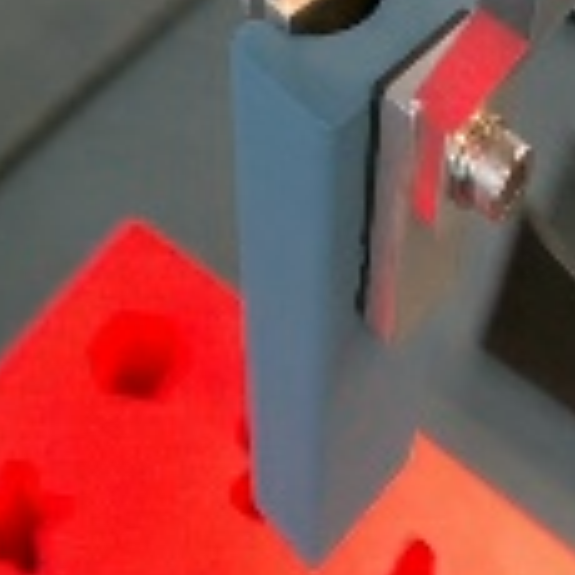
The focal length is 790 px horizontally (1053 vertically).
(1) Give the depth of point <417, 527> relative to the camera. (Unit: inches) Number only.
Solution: 11
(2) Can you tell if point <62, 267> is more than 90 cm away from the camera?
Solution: no
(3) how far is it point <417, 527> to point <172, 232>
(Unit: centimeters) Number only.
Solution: 20
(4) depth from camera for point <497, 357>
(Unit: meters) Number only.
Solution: 0.39
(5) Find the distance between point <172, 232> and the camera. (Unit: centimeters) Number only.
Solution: 42
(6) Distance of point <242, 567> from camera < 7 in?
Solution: no
